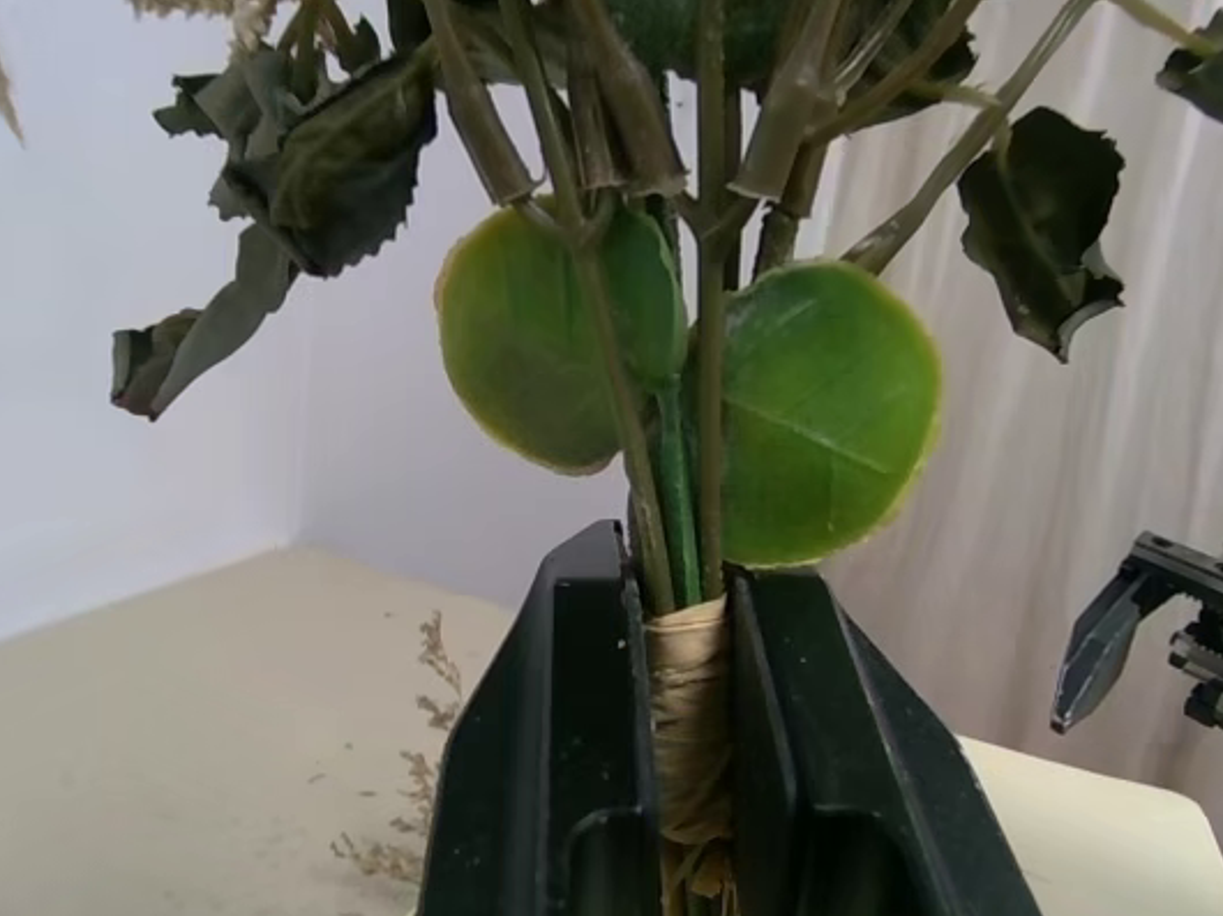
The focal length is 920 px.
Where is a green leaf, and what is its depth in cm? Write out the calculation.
Location: (831, 358)
Endpoints: (829, 551), (835, 263)
Size in the image = √((835 − 829)² + (551 − 263)²) = 288 px
Actual size ≈ 2.6 cm
Depth = focal length × actual size ÷ size in the image = 920 × 2.6 ÷ 288 = 8.3 cm
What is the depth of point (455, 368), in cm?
9.2
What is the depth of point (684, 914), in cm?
8.4
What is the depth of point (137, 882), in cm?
42.5
